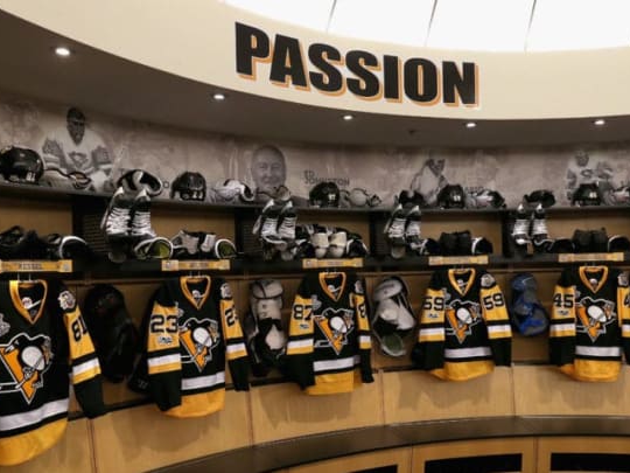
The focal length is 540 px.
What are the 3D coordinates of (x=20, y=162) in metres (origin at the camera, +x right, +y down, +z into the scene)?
(-1.42, -0.36, 2.63)

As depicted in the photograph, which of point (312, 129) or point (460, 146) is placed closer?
point (312, 129)

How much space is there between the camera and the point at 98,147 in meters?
3.48

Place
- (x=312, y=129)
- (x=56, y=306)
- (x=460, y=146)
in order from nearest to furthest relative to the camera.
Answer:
(x=56, y=306), (x=312, y=129), (x=460, y=146)

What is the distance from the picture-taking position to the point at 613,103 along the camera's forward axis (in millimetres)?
3726

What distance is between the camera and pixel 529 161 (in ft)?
15.6

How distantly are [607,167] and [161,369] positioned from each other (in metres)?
4.04

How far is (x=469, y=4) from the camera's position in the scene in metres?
4.24

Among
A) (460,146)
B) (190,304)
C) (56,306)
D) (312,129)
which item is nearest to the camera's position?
(56,306)

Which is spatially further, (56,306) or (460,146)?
(460,146)

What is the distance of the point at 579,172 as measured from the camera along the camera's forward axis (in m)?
4.71

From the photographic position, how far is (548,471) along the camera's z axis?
3837 mm

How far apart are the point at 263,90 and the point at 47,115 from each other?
130 cm

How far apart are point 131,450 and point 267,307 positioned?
119 centimetres

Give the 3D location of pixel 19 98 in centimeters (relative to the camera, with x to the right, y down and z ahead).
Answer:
(-170, -79, 312)

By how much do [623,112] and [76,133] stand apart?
367 centimetres

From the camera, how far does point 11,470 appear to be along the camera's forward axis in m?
2.73

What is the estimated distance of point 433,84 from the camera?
3.68 meters

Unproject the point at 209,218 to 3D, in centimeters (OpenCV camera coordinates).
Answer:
(-75, -12, 384)

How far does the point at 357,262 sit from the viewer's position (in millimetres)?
3806

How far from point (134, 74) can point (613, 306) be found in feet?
12.3

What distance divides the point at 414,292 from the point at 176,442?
2.14 meters

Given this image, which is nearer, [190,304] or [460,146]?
[190,304]
